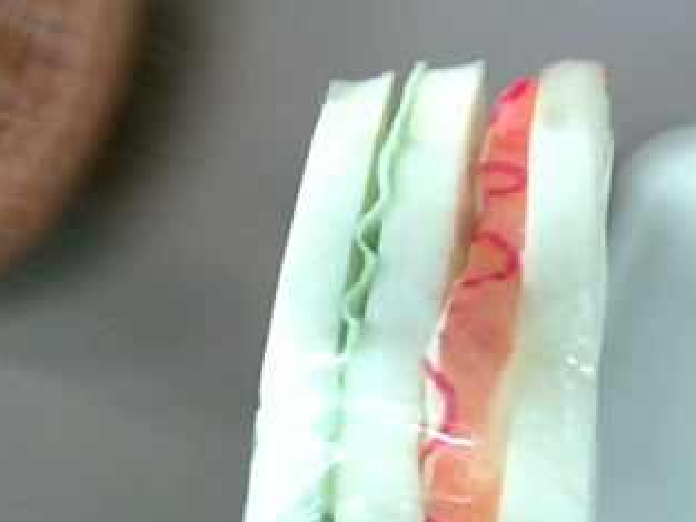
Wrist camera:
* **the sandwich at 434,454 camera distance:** 0.106 m.
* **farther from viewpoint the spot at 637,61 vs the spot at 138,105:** The spot at 138,105.
